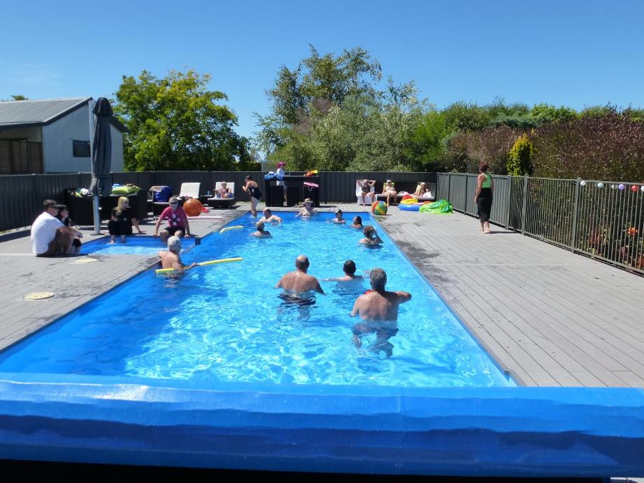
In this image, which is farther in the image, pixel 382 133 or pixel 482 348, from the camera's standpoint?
pixel 382 133

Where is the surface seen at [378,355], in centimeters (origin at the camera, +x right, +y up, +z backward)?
(63, -129, -583)

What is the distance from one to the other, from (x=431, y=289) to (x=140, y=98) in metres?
30.5

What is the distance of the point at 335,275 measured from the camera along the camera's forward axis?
997cm

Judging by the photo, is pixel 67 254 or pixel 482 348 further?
pixel 67 254

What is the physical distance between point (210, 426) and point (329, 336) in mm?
4015

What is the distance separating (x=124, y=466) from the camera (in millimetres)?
2801

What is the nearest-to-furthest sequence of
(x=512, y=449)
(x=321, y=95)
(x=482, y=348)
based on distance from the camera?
1. (x=512, y=449)
2. (x=482, y=348)
3. (x=321, y=95)

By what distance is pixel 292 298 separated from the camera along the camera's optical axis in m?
7.23

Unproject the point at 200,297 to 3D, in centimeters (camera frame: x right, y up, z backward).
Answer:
(-186, -86, -784)

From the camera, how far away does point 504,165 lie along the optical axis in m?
23.0

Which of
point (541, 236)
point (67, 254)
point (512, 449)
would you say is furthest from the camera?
point (541, 236)

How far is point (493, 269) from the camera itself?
8.66 metres

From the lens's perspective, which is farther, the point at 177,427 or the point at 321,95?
the point at 321,95

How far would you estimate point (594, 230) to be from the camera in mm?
9844

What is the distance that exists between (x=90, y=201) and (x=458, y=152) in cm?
1914

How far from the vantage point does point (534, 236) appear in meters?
12.5

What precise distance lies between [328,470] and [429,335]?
393cm

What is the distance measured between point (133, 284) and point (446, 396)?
20.1 feet

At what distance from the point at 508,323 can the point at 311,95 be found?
37.6 m

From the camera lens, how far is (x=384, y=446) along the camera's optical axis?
2406 mm

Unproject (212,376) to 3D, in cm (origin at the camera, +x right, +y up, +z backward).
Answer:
(-115, -142, -540)

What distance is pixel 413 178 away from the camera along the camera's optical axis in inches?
950
